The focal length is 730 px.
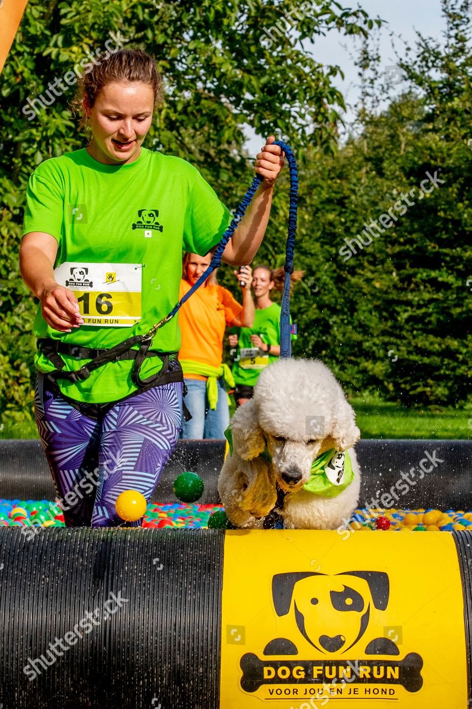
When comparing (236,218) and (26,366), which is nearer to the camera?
(236,218)

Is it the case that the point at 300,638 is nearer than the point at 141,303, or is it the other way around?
the point at 300,638

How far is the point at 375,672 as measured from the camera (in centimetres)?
225

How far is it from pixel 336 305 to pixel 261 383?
11.5 metres

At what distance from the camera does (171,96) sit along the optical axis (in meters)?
8.47

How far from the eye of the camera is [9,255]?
7602mm

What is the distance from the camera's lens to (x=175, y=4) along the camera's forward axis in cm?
831

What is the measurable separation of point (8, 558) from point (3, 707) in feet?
1.50

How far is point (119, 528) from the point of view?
99.5 inches

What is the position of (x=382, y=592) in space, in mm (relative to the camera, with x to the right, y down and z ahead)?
(463, 752, 2322)

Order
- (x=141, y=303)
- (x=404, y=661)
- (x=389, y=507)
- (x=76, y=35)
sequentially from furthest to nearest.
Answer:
(x=76, y=35)
(x=389, y=507)
(x=141, y=303)
(x=404, y=661)

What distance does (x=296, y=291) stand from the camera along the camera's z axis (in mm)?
13375

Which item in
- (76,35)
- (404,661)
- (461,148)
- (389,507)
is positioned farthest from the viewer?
(461,148)

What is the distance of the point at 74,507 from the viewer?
2.87 metres

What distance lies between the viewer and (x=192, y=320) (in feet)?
20.5

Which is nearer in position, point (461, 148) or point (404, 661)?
point (404, 661)

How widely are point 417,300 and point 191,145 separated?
16.1 ft

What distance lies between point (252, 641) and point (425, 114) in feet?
69.7

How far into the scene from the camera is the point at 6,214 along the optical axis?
7.71 meters

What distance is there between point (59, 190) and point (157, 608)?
1511 mm

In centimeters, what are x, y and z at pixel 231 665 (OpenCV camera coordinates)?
(-1, 97, 228)

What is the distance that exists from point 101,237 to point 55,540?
42.3 inches

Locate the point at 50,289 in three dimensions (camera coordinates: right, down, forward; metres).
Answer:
(-0.59, -0.21, 2.33)
